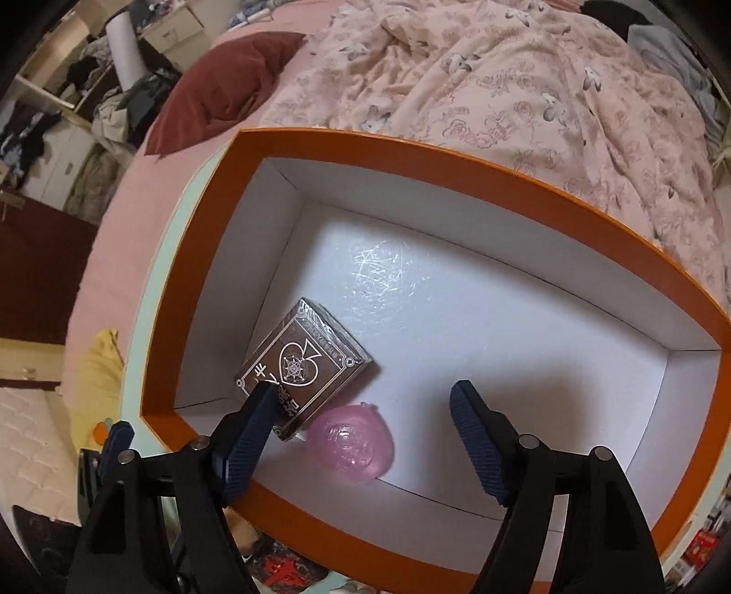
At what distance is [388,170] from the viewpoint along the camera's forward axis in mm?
92

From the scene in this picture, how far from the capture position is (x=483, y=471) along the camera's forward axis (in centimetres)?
7.3

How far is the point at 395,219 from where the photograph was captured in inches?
5.19

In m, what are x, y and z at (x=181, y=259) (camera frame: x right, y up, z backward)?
(-0.071, 0.020, -0.090)

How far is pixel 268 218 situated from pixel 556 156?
29.5cm

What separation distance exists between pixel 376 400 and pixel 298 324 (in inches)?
2.00

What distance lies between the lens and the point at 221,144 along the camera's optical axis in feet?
1.67

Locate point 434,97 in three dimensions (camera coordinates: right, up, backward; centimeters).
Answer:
(9.6, 29.5, -29.7)

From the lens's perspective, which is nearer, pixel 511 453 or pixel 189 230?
pixel 511 453

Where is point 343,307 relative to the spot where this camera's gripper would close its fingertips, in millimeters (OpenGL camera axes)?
(-12, 38, -9)

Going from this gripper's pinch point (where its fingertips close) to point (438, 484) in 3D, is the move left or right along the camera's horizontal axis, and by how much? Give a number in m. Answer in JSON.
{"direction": "right", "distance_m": 0.035}

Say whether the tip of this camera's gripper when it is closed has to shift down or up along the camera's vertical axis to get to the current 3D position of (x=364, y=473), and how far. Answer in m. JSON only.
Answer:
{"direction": "down", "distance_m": 0.041}

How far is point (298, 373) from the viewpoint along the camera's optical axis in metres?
0.12

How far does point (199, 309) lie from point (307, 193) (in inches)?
3.15

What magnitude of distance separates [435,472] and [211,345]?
12.4cm

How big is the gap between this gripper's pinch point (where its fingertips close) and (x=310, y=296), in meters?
0.05

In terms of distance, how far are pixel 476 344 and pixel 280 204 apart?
11.7 cm

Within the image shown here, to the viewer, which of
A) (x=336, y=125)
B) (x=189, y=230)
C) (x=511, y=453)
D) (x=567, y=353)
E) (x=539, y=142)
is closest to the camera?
(x=511, y=453)

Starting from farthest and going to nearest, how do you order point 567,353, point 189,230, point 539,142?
point 539,142
point 567,353
point 189,230

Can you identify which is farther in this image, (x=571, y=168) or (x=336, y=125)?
(x=336, y=125)

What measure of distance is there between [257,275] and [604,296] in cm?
17.3

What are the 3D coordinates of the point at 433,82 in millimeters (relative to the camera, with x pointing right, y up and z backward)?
(100, 332, -300)

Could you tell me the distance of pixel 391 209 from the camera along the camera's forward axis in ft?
0.40

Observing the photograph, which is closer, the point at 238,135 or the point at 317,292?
the point at 238,135

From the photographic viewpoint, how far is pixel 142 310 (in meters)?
0.18

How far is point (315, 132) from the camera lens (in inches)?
3.28

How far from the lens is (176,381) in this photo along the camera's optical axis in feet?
0.33
